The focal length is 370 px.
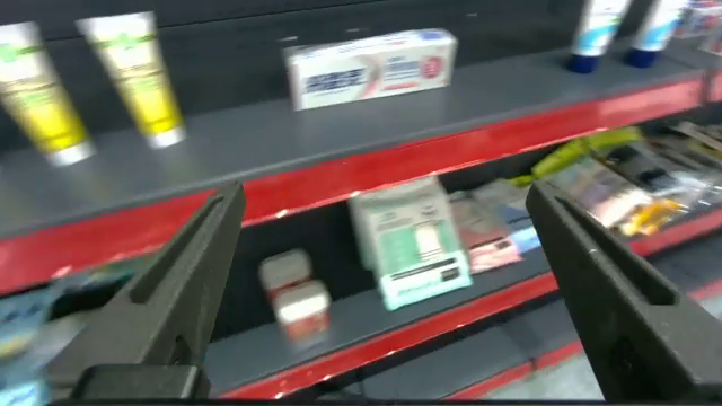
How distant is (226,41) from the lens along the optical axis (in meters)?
0.546

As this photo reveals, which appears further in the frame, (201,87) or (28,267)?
(201,87)

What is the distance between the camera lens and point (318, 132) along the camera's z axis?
388 millimetres

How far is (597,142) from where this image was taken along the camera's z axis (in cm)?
93.3

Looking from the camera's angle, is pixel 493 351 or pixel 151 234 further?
pixel 493 351

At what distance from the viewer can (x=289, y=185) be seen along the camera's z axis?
1.134 ft

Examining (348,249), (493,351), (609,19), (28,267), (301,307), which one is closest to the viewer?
(28,267)

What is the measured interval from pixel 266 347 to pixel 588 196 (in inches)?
30.32

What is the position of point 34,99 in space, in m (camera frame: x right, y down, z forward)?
(-0.282, -0.093, 0.322)

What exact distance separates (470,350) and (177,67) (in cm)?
98.0

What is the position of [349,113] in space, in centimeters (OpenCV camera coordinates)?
(-1.2, -10.5, 41.6)

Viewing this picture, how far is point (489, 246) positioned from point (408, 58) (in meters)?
0.471

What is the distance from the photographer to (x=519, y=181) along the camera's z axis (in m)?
0.960

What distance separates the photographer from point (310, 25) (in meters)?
0.578

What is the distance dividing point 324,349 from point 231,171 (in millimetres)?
413

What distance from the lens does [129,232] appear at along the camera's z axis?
315 millimetres

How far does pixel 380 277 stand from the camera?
684 mm

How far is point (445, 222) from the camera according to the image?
73.3cm

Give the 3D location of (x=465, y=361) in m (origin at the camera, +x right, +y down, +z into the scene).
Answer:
(0.292, 0.427, 1.026)

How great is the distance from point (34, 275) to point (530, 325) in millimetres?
1146

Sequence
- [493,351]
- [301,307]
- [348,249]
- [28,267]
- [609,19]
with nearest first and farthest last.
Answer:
[28,267]
[609,19]
[301,307]
[348,249]
[493,351]

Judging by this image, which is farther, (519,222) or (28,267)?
(519,222)
